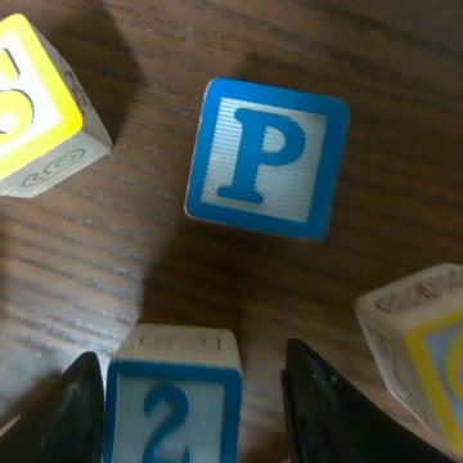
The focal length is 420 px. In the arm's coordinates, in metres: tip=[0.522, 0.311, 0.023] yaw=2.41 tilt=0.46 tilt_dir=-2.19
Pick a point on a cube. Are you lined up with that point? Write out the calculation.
Cube: pixel (175, 371)
Spot straight below the gripper: (179, 382)
Gap right in the picture ~ 0.000 m
Gap up in the picture ~ 0.005 m
Picture right, in the arm's axes = (cos(yaw), sin(yaw)) = (cos(2.41), sin(2.41)) = (-0.744, 0.668)
Picture up, in the arm's axes = (-sin(yaw), cos(yaw)) = (-0.668, -0.744)
Move = gap right * picture right + gap up * picture up = 0.000 * (-0.744, 0.668) + 0.005 * (-0.668, -0.744) = (-0.003, -0.004) m
New position = tip + move = (0.522, 0.311) + (-0.003, -0.004) = (0.519, 0.307) m
Distance to move = sqrt((-0.003)**2 + (-0.004)**2) = 0.005 m
Lined up (within 0.02 m)? 0.005 < 0.02, so yes
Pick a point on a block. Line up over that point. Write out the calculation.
Block: pixel (461, 326)
Spot straight below the gripper: (179, 382)
Gap right in the picture ~ 0.059 m
Gap up in the picture ~ 0.015 m
Picture right, in the arm's axes = (cos(yaw), sin(yaw)) = (cos(2.41), sin(2.41)) = (-0.744, 0.668)
Picture up, in the arm's axes = (-sin(yaw), cos(yaw)) = (-0.668, -0.744)
Move = gap right * picture right + gap up * picture up = 0.059 * (-0.744, 0.668) + 0.015 * (-0.668, -0.744) = (-0.054, 0.028) m
New position = tip + move = (0.522, 0.311) + (-0.054, 0.028) = (0.468, 0.339) m
Distance to move = sqrt((-0.054)**2 + 0.028**2) = 0.061 m
Lined up to begin with (within 0.02 m)? 0.061 >= 0.02, so no
